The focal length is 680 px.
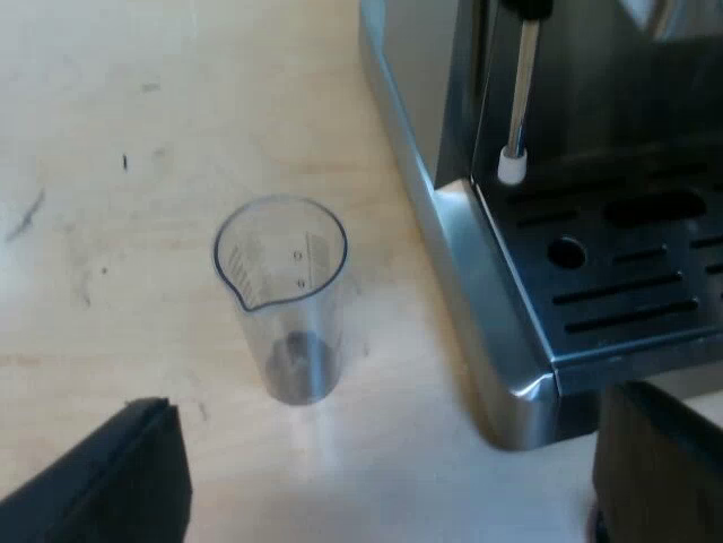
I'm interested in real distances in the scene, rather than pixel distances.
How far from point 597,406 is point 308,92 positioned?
0.29 metres

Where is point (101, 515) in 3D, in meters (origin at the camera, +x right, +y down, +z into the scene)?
(-0.034, 0.029, 0.088)

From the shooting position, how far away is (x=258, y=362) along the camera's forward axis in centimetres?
32.0

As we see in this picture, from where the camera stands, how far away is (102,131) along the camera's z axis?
45.4cm

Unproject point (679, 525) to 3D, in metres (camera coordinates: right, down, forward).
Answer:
(0.041, 0.032, 0.092)

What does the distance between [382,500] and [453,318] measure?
0.10 metres

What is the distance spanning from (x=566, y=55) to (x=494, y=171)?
0.07m

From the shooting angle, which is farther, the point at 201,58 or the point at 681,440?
the point at 201,58

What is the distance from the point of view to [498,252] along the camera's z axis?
33.7 cm

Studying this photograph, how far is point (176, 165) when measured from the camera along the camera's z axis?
1.440ft

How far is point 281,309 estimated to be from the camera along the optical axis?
255 mm

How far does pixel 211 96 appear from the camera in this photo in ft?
1.55

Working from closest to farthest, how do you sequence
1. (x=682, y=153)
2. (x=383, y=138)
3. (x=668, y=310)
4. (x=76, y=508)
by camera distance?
(x=76, y=508), (x=668, y=310), (x=682, y=153), (x=383, y=138)

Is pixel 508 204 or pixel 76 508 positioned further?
pixel 508 204

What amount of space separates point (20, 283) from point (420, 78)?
9.77 inches

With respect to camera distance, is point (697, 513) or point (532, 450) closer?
point (697, 513)

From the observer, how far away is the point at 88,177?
1.419 ft

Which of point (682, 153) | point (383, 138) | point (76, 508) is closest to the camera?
point (76, 508)

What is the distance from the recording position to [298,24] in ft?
1.70

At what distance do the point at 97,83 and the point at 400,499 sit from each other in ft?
1.16

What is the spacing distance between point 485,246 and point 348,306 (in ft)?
0.29

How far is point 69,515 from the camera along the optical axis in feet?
0.26

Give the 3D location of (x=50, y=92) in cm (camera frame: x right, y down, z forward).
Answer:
(-22.0, -13.5, 47.4)
